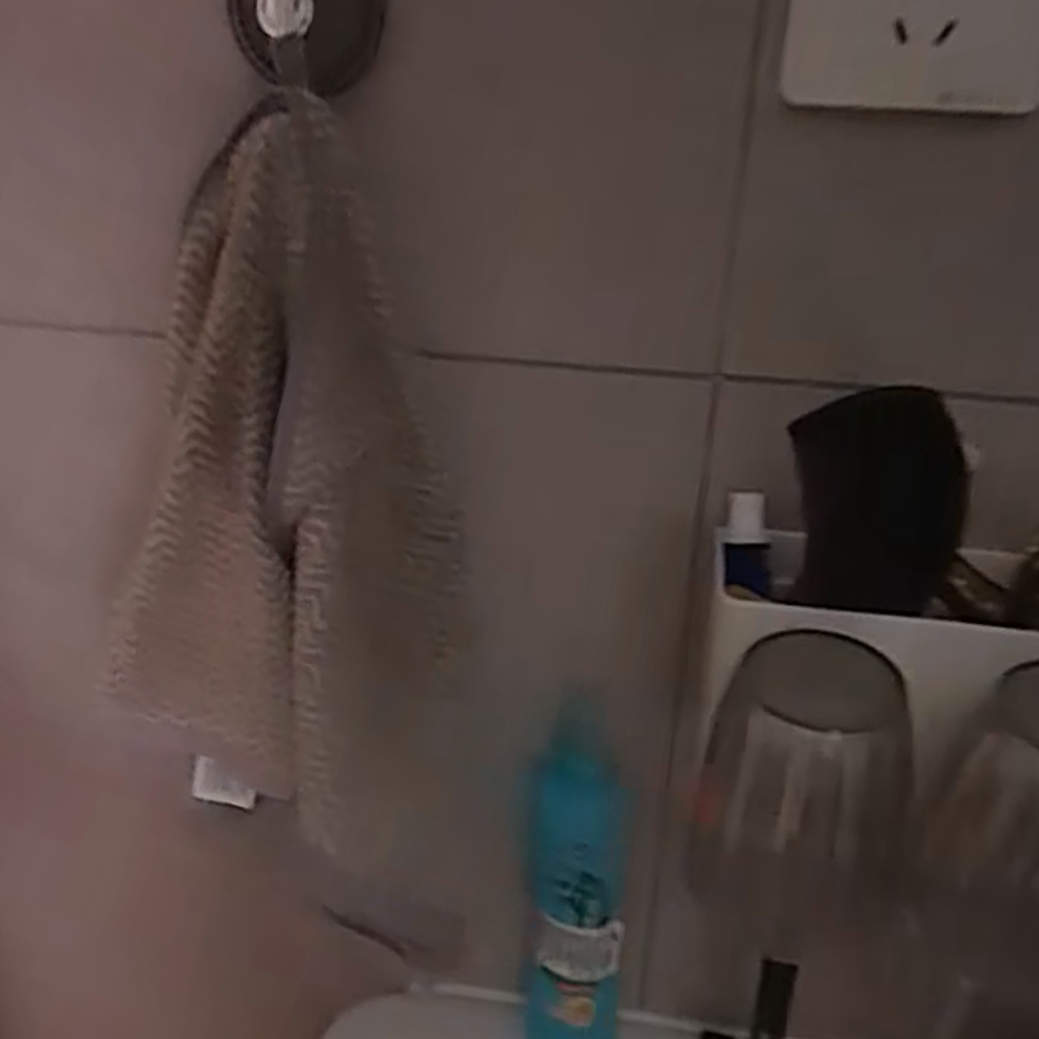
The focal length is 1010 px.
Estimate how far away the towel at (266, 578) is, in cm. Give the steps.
Opposite edges: (326, 104), (326, 910)
Physical size ≈ 31.5 cm
Size in the image = 910 - 104 = 806 px
Distance from the camera = focal length · physical size / size in the image = 1010 · 31.5 / 806 = 39.5 cm
